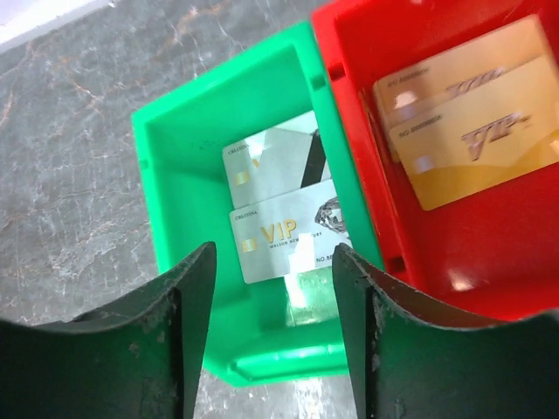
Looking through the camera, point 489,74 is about 0.189 m away.
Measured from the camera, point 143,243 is 0.304 m away.
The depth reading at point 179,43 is 0.303 m.
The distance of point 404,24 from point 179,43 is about 0.210 m.
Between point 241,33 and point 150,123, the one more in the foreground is point 150,123.
